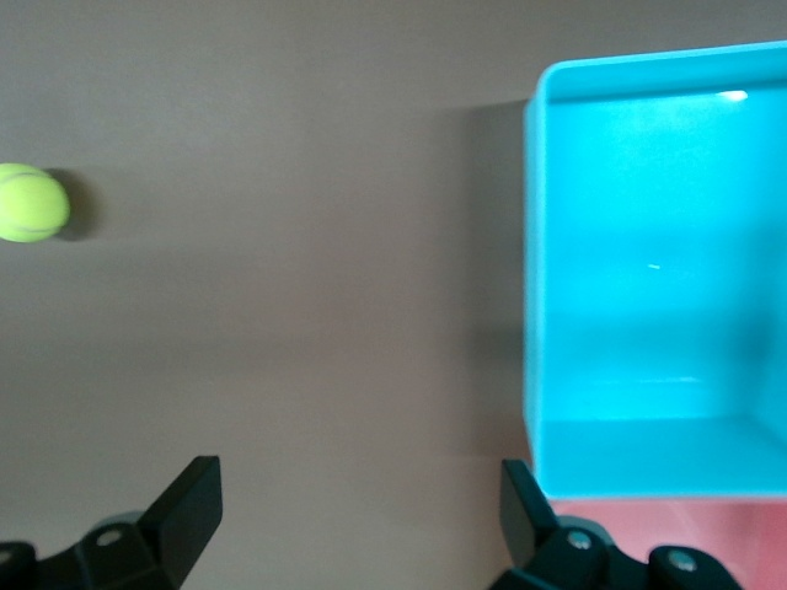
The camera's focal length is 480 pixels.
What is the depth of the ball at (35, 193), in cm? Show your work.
True span ~ 6.2 cm
Edges: (35, 167), (35, 241)
Span in pixels = 241 - 167 = 74 px
Depth = focal length * true span / span in pixels = 480 * 6.2 / 74 = 40.2 cm
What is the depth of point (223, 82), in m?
0.402
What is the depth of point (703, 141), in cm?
39.8
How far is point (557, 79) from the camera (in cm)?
33.7
